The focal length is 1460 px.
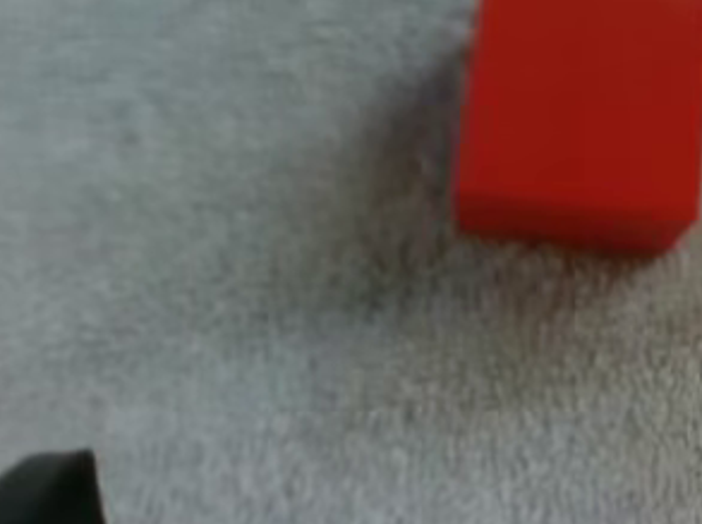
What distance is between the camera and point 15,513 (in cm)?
10.0

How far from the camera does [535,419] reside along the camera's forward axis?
266mm

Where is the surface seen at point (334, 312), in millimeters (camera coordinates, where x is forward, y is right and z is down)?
(272, -3, 9)

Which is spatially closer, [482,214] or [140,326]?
[482,214]

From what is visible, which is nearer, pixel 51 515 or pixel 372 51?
pixel 51 515

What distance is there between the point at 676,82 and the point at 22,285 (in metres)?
0.126

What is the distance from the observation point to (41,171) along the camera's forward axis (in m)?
0.279

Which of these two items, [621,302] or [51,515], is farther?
[621,302]

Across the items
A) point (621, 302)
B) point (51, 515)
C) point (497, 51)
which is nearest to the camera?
point (51, 515)

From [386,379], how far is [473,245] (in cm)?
3.0

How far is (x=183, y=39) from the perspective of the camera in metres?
0.281

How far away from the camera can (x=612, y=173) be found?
234 mm

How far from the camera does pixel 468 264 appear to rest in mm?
271

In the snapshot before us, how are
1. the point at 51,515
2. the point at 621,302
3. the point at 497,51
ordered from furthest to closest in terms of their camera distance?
the point at 621,302
the point at 497,51
the point at 51,515

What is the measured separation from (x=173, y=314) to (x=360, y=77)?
57 millimetres

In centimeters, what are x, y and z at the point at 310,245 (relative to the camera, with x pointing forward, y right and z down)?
(27.4, -0.8, -0.3)

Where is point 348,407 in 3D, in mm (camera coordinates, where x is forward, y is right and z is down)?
(269, 0, 27)

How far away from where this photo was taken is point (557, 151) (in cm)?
23.5

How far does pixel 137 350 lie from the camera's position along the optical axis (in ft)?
0.896

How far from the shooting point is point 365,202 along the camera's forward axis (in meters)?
0.275

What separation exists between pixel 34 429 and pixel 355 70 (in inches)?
3.52
